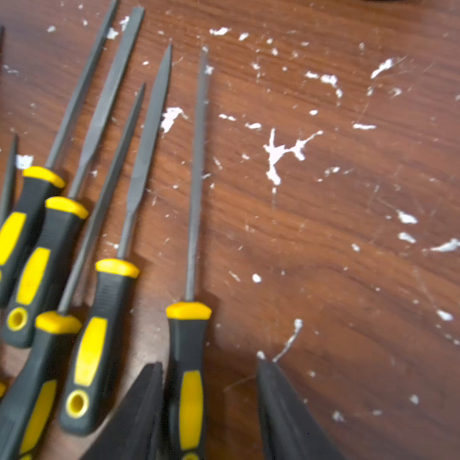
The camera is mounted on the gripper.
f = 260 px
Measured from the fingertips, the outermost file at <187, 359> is 0.007 m away.
